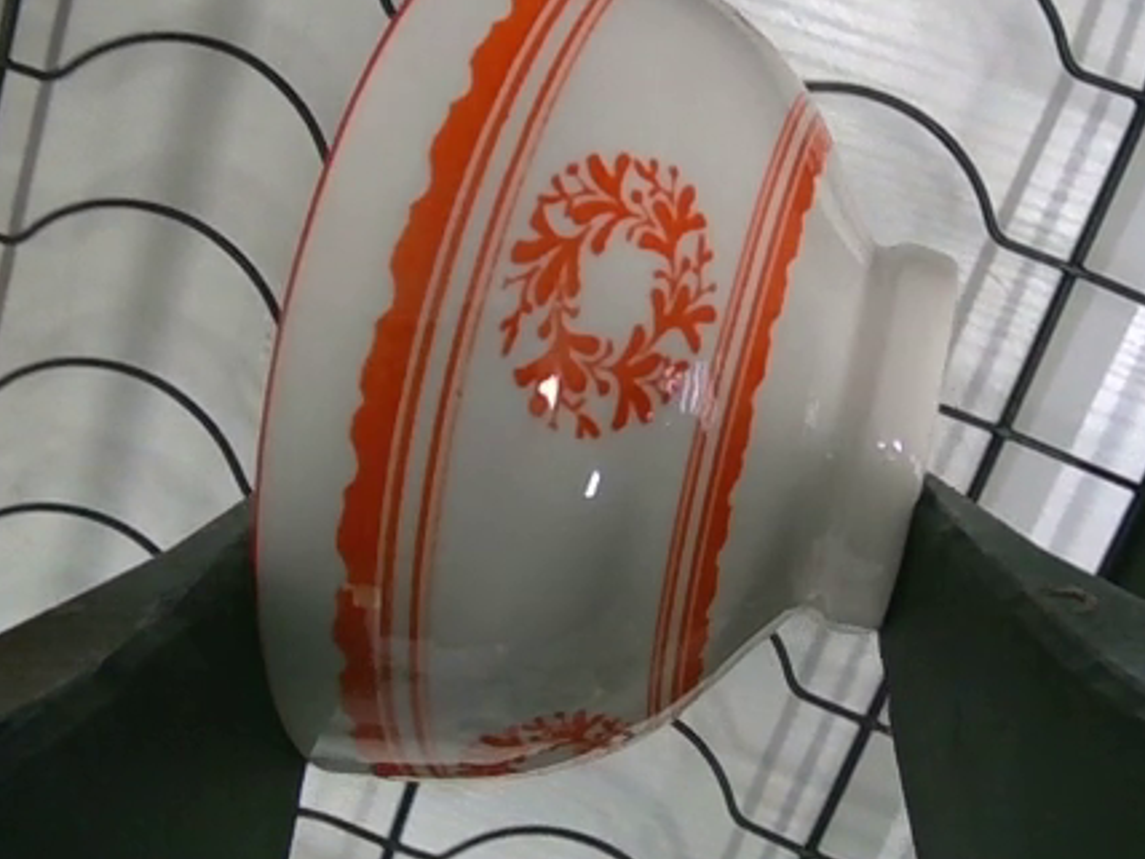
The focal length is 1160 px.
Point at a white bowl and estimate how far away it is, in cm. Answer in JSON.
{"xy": [608, 351], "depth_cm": 10.2}
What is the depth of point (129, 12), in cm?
24.4
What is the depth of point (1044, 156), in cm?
23.8
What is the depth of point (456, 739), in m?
0.11
